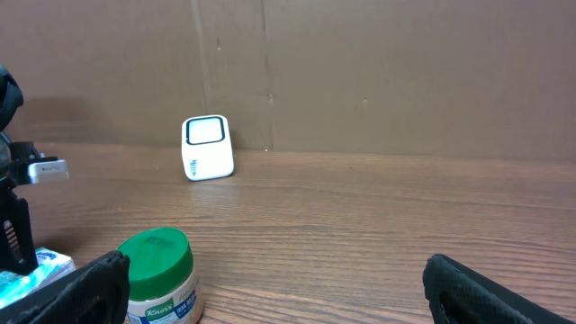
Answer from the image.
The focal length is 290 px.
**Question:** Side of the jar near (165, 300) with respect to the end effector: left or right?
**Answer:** Confirmed: left.

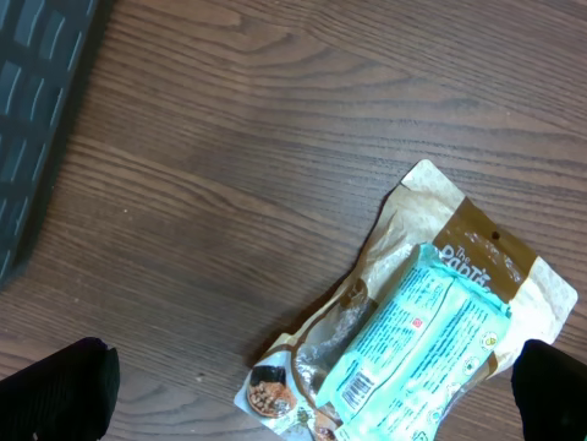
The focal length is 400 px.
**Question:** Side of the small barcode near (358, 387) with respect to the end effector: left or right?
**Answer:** Confirmed: right.

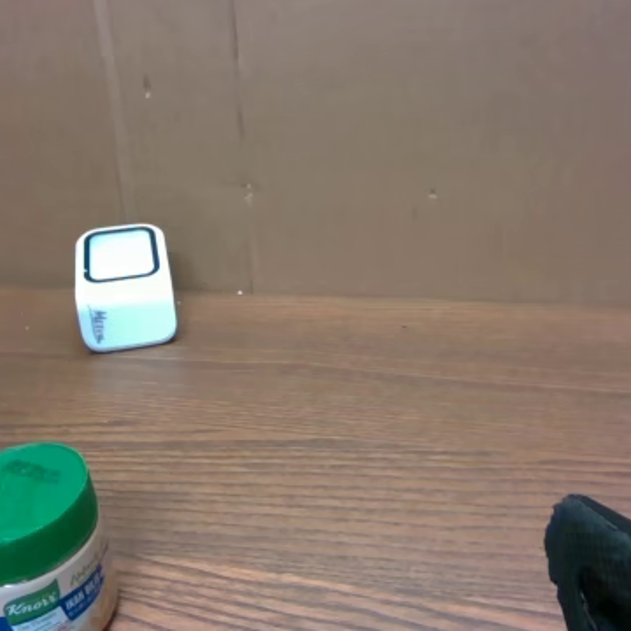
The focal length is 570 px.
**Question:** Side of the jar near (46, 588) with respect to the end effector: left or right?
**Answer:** Confirmed: left.

